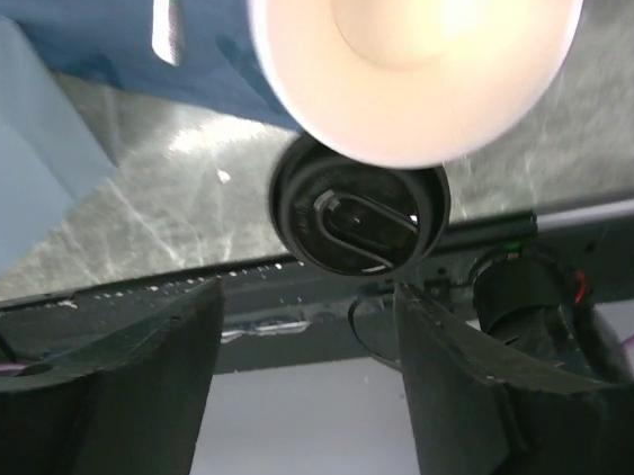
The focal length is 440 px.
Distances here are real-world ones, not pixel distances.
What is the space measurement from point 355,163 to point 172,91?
16.3 cm

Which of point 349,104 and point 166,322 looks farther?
point 349,104

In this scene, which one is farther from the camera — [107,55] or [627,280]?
[627,280]

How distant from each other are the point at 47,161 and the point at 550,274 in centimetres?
32.5

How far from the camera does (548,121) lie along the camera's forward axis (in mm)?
267

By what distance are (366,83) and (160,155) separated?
194mm

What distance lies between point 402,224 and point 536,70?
8.8 cm

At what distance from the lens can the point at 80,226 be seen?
0.37 meters

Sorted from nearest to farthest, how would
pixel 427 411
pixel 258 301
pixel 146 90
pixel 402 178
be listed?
pixel 427 411 → pixel 402 178 → pixel 146 90 → pixel 258 301

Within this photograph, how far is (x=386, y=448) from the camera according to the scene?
475 mm

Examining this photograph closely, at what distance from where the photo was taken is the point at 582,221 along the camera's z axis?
298 mm

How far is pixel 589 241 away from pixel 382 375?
0.21m

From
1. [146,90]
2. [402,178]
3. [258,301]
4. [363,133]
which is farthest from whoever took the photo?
[258,301]

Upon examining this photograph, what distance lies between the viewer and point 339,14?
198 mm

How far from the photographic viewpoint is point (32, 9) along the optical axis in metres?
0.27

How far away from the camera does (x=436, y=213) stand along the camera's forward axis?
0.662 feet

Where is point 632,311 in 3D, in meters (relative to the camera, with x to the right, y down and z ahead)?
(0.241, 0.056, 0.331)

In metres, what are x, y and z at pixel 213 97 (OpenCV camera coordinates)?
(-0.067, -0.091, 0.287)

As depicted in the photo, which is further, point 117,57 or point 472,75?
point 117,57

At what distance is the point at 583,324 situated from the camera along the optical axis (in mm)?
212

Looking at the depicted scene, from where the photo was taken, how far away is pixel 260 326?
1.308 ft

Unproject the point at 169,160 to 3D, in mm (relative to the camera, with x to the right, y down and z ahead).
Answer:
(-107, -56, 323)

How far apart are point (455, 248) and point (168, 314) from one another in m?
0.25
